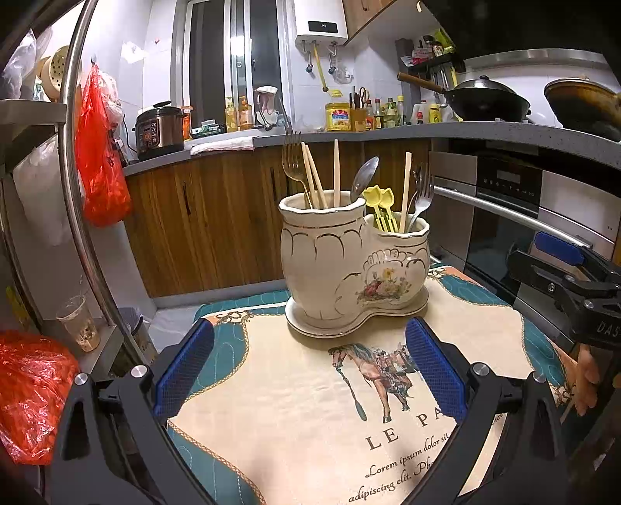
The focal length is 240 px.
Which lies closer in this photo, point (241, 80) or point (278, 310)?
point (278, 310)

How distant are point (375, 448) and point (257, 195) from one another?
1021mm

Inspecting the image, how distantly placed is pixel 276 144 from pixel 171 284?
864 millimetres

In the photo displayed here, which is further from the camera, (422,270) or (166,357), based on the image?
(422,270)

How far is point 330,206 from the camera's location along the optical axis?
0.257m

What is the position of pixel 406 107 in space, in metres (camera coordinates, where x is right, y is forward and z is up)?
(0.616, 1.190, 0.919)

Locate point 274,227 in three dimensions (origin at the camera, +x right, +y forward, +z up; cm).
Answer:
(-15.4, 110.7, 13.2)

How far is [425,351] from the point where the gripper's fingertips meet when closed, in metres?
0.067

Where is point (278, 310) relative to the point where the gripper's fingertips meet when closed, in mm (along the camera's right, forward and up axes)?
(-39, 184, -39)

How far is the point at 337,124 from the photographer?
4.289 feet

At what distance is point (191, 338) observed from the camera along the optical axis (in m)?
0.087

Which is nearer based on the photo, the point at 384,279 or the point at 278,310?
the point at 384,279

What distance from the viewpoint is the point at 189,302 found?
1.165m

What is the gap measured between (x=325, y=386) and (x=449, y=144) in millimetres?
703

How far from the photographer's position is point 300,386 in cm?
20.6

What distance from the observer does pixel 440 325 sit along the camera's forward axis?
25.6 centimetres

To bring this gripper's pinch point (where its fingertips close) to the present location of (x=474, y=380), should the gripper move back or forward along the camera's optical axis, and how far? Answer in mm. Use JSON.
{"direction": "back", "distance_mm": 75}

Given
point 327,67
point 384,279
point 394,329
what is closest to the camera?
point 384,279

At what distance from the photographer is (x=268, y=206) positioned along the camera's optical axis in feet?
3.479

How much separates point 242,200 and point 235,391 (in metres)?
0.932

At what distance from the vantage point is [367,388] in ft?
0.640

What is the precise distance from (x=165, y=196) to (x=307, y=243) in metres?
0.994

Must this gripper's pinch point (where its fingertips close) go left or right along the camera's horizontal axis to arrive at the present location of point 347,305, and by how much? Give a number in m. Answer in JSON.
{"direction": "right", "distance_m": 0.040}

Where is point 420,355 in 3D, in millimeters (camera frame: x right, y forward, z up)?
(48, 88, -43)

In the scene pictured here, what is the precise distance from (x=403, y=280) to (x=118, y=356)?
0.570 meters

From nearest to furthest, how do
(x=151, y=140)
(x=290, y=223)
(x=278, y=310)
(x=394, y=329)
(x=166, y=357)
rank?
(x=166, y=357)
(x=290, y=223)
(x=394, y=329)
(x=278, y=310)
(x=151, y=140)

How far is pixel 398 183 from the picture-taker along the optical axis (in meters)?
0.824
